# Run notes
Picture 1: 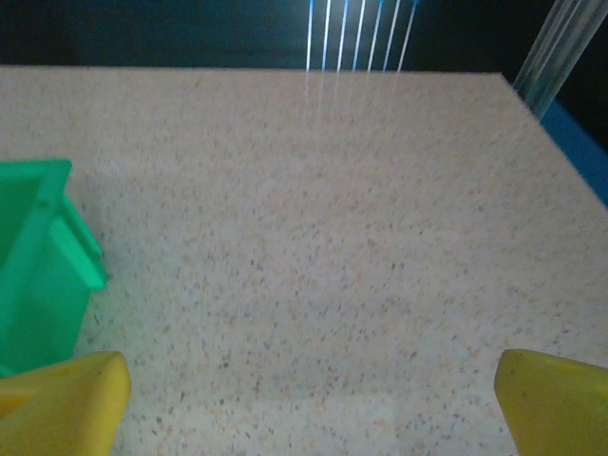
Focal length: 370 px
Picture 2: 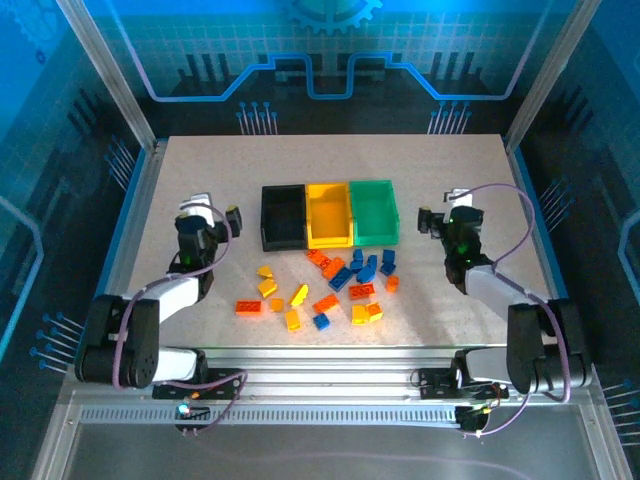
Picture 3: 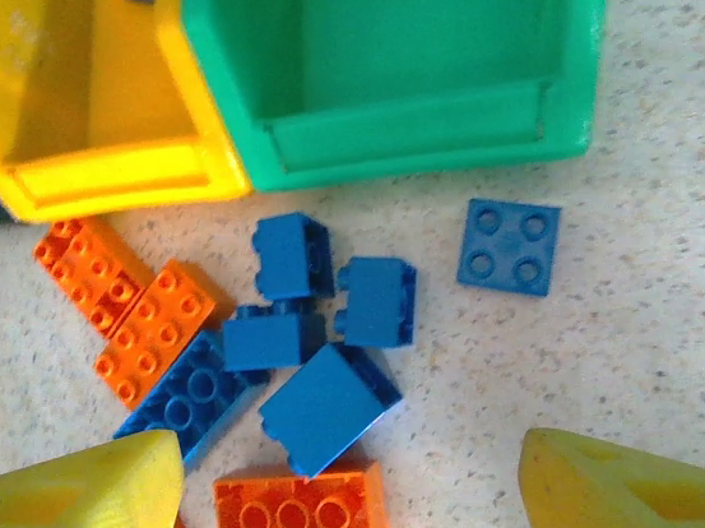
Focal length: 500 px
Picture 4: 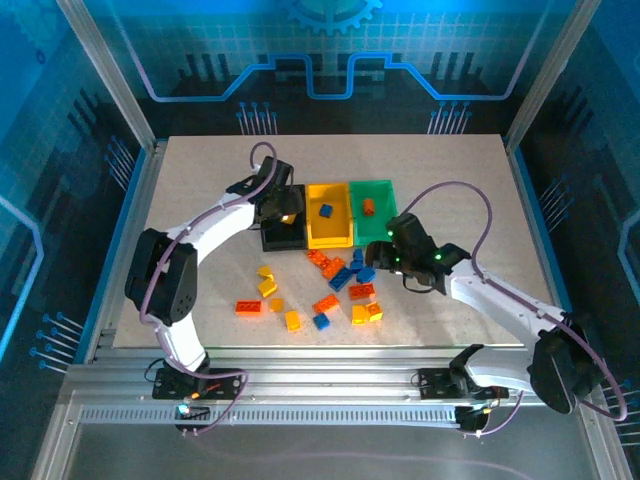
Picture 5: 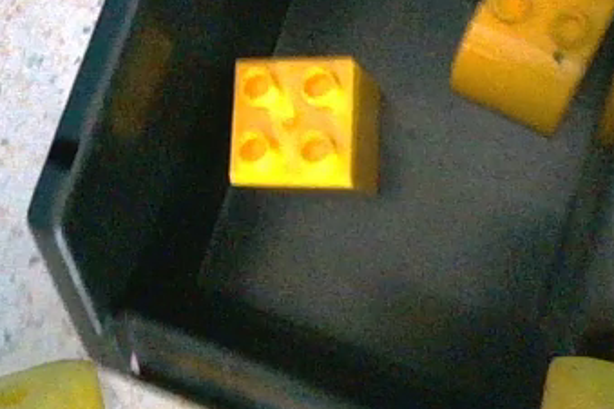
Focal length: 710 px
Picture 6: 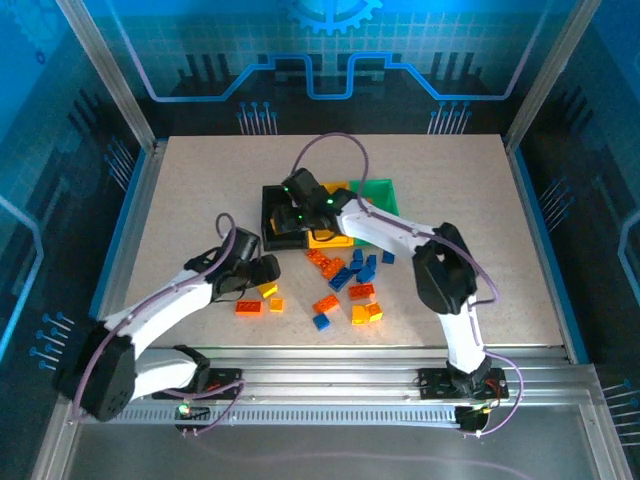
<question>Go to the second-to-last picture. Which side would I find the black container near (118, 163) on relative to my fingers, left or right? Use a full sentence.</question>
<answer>With respect to the fingers, the black container near (118, 163) is located on the left.</answer>
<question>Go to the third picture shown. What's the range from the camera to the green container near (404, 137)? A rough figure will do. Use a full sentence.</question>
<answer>The scene depth at the green container near (404, 137) is 17 centimeters.</answer>
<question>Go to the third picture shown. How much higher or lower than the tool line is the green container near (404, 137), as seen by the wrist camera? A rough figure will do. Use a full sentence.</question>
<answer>In the wrist camera image, the vertical offset of the green container near (404, 137) from the gripper's pointing line is 4 centimeters up.</answer>
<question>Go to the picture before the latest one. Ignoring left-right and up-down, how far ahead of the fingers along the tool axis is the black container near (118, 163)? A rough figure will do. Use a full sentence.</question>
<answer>The gripper's remaining advance to be level with the black container near (118, 163) is 8 centimeters.</answer>
